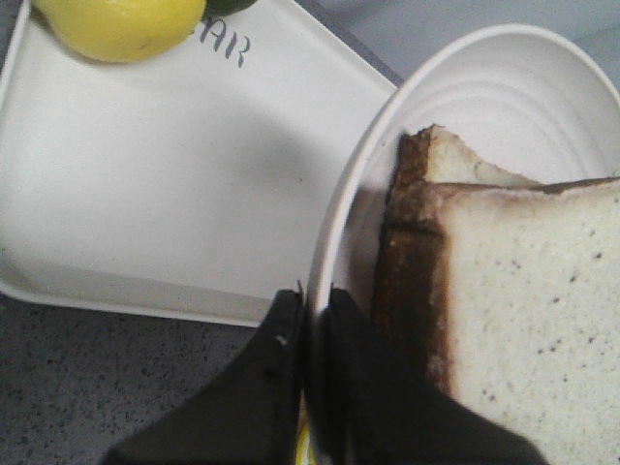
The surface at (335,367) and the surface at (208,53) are 278 mm apart.
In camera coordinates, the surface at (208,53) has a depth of 324 mm.
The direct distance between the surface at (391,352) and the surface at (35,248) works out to 183 mm.
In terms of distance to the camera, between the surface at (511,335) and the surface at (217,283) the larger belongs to the surface at (217,283).
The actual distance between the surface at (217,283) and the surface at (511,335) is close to 186 mm.
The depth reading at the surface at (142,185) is 259 mm.
